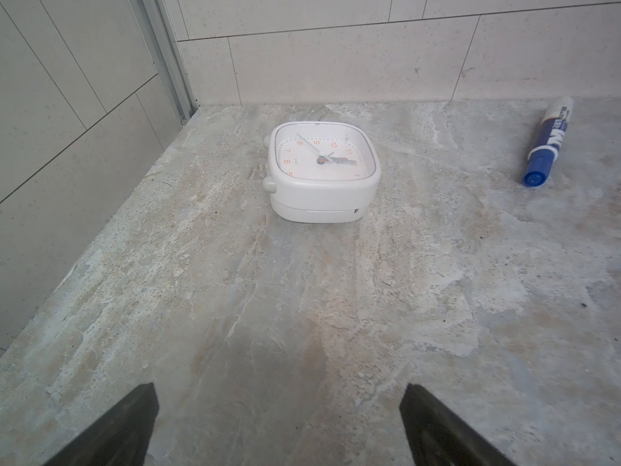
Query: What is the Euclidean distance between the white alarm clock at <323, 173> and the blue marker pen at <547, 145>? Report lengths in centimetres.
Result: 20.0 centimetres
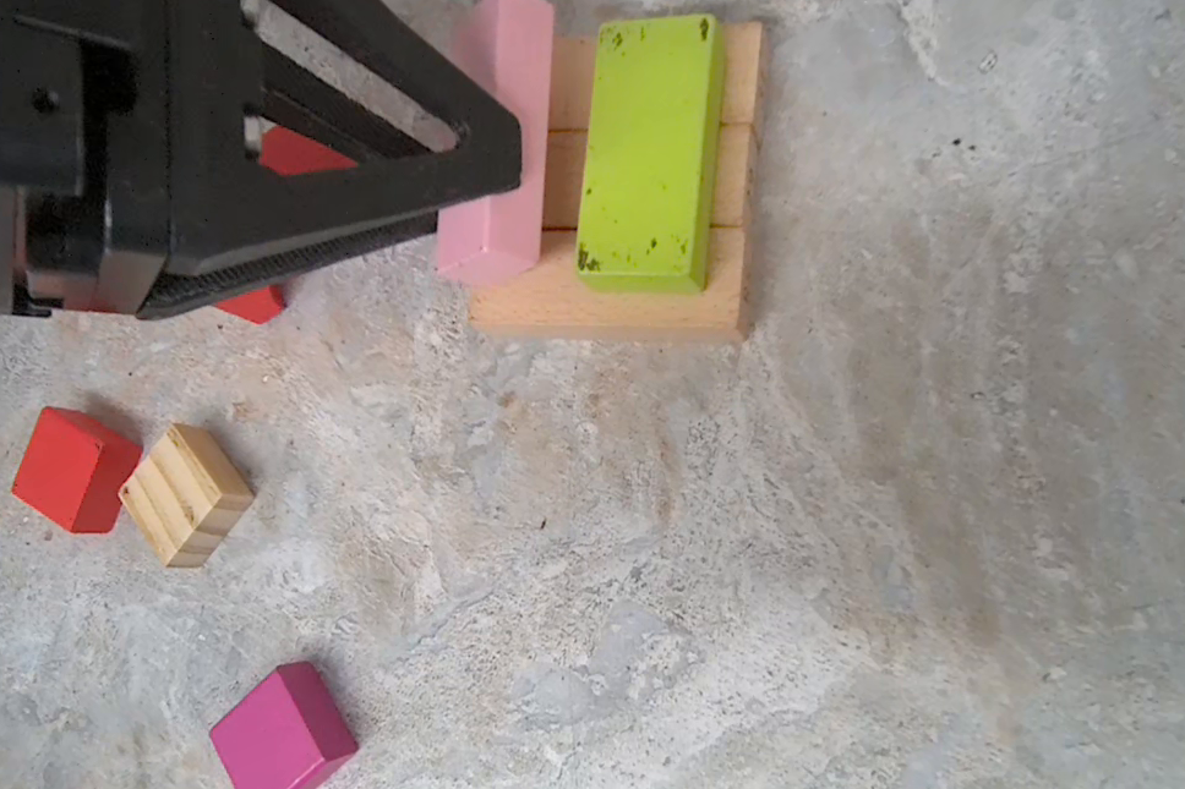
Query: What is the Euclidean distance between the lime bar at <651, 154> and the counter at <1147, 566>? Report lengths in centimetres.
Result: 14.5 centimetres
